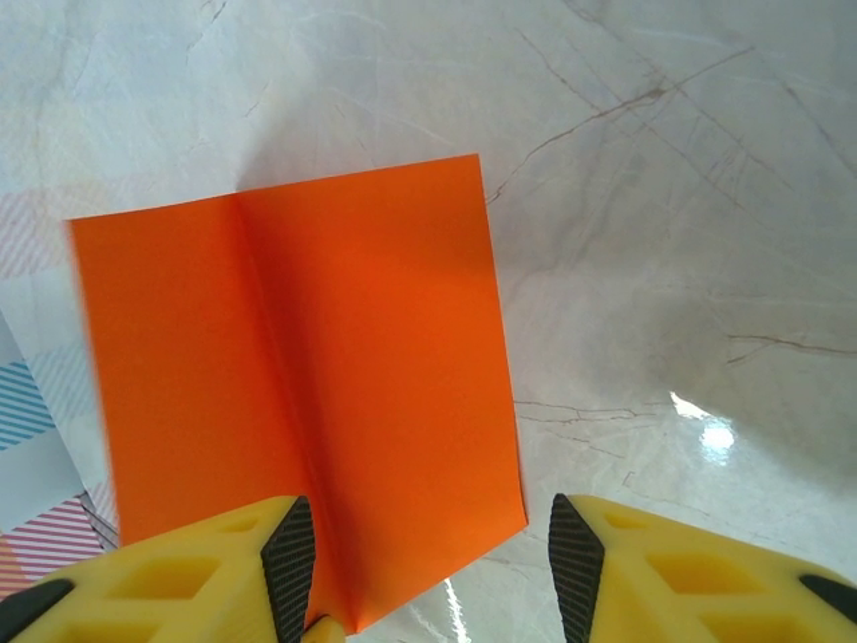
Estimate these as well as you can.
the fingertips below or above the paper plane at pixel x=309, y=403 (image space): Below.
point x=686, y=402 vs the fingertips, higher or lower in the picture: Higher.
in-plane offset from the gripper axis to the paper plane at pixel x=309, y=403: Left by 3.9 centimeters, down by 2.7 centimeters.
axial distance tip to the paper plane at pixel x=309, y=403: 7.5 centimeters.
